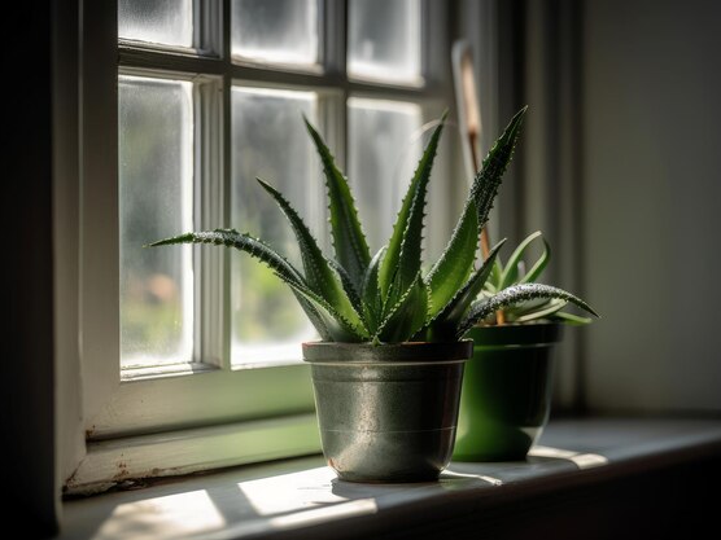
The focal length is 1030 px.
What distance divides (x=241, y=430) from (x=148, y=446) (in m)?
0.12

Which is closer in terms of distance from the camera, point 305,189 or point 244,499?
point 244,499

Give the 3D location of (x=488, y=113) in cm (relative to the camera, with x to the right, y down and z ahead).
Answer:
(18, -22, 143)

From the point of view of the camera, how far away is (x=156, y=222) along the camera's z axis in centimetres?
109

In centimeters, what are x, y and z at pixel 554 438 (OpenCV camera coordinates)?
(24, 21, 130)

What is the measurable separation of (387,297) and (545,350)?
22cm

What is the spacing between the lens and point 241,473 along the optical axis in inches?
42.3

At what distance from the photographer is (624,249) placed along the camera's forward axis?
1.49 metres

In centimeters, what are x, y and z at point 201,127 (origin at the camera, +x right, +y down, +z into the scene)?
(-17, -15, 112)

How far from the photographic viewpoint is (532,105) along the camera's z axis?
1.50 meters

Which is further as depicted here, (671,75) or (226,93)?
(671,75)

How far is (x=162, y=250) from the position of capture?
1098mm

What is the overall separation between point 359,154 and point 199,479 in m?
0.49

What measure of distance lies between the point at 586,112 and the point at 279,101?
20.8 inches

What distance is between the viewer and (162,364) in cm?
109

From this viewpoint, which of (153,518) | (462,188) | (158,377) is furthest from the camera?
(462,188)

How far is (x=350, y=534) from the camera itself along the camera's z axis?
2.72ft

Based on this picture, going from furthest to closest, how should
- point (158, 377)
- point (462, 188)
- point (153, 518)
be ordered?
point (462, 188) → point (158, 377) → point (153, 518)

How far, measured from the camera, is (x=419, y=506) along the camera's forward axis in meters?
0.89

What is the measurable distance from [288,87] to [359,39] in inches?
6.8

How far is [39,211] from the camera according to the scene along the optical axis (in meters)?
0.77

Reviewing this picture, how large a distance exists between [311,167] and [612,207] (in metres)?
0.50

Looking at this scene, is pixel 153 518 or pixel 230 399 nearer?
pixel 153 518
